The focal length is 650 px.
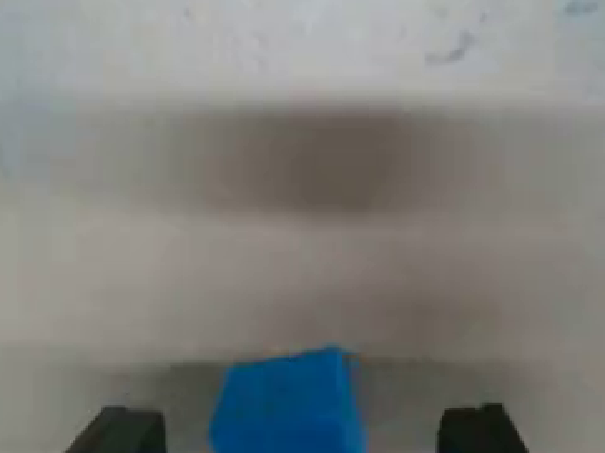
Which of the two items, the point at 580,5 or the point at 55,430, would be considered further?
the point at 55,430

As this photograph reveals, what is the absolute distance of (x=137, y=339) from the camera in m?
0.195

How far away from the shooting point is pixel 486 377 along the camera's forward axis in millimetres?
193

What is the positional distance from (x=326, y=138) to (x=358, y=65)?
0.85 inches

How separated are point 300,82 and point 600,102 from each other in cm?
8.3

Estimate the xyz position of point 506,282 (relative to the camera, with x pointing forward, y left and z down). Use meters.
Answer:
(0.185, -0.060, 0.016)

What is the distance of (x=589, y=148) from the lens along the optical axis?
0.174 metres

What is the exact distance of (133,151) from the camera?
0.594 ft

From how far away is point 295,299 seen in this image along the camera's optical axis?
0.190 metres

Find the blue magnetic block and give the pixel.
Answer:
[293,442]

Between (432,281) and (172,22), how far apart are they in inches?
4.01

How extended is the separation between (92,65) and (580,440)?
0.599 feet

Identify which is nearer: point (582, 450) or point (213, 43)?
point (213, 43)

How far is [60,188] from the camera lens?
18.5 cm

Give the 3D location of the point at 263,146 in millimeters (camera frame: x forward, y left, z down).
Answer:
(179, 11, -22)

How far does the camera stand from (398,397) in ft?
0.642

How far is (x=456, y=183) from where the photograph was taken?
0.178 metres
